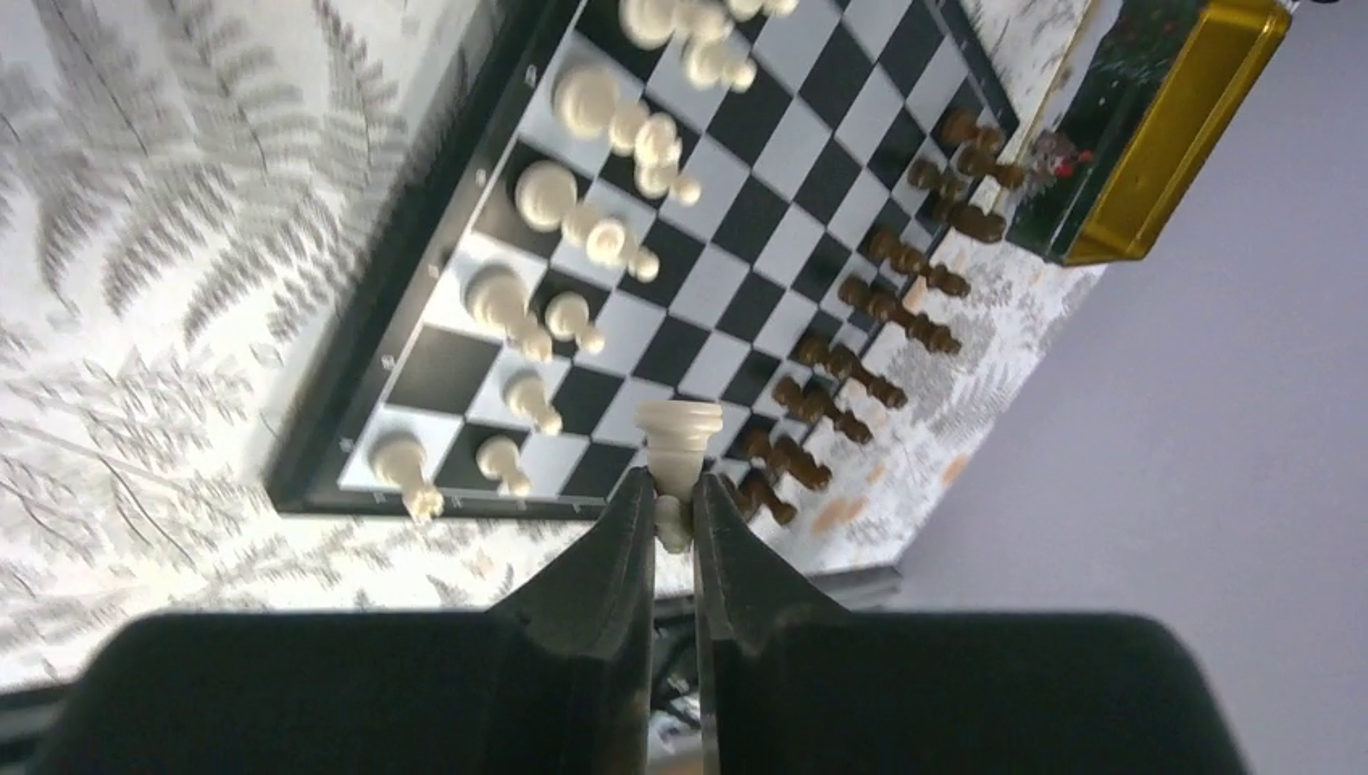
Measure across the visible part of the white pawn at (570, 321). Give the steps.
Real size ~ 2.2 cm
Edges: (558, 296), (585, 351)
Size in the image = sqrt((585 - 558)**2 + (351 - 296)**2) = 61 px
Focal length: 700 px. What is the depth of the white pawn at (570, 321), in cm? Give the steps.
Distance = focal length * real size / size in the image = 700 * 2.2 / 61 = 25.2 cm
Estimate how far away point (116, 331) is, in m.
0.18
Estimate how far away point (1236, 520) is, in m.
0.63
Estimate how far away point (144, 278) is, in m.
0.17
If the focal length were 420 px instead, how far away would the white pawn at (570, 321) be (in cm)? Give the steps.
Distance = focal length * real size / size in the image = 420 * 2.2 / 61 = 15.1 cm
